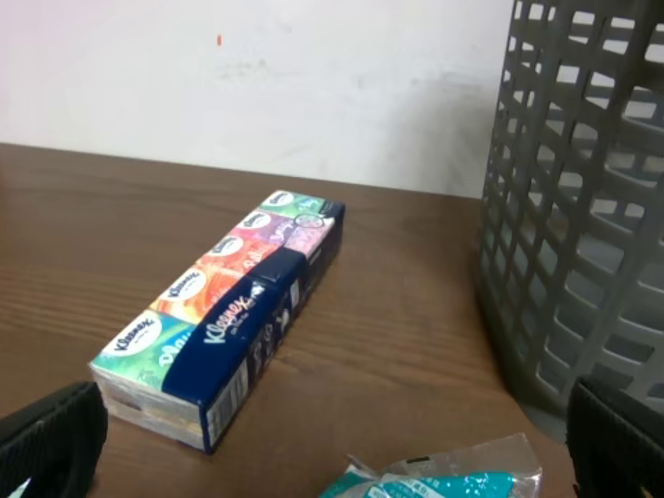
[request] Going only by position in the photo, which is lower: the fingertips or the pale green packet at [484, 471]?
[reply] the pale green packet at [484, 471]
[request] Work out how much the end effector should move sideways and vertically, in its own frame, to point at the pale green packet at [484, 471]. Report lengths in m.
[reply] 0.070 m right, 0.090 m down
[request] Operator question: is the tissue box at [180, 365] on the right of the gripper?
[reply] no
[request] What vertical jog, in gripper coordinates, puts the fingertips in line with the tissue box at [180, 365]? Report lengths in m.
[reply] 0.097 m down
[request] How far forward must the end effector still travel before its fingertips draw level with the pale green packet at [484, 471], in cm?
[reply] 5.4 cm
